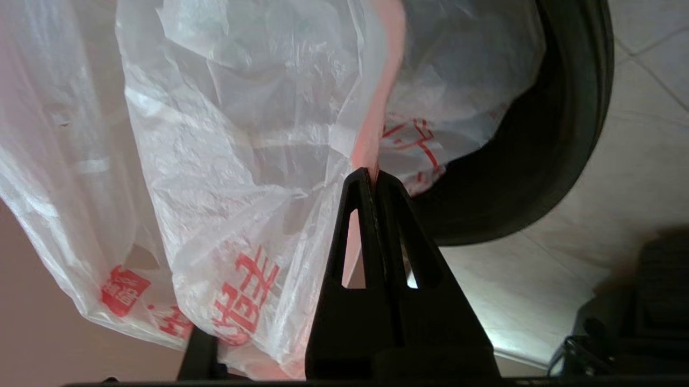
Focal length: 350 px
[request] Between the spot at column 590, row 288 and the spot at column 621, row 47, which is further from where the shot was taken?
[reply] spot at column 590, row 288
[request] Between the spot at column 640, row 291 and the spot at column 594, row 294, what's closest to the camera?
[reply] spot at column 640, row 291
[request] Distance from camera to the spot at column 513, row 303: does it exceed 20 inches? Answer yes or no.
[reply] Yes
